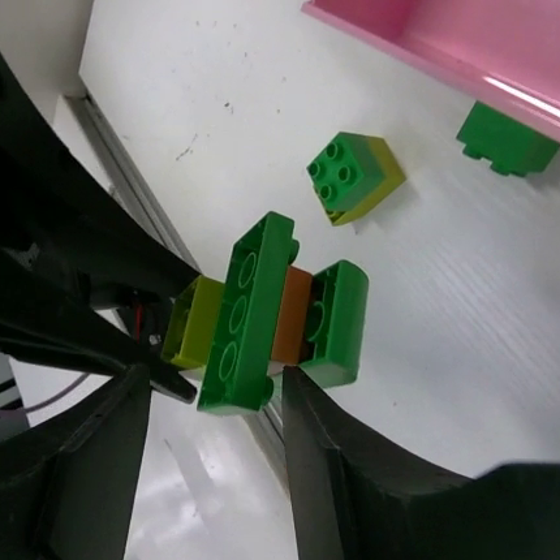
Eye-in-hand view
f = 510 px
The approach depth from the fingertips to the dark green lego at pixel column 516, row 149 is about 4.4 in.
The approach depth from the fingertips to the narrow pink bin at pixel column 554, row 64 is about 5.8 in.
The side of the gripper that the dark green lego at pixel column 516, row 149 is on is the right.
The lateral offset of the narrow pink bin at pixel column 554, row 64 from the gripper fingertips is 5.8 in right.
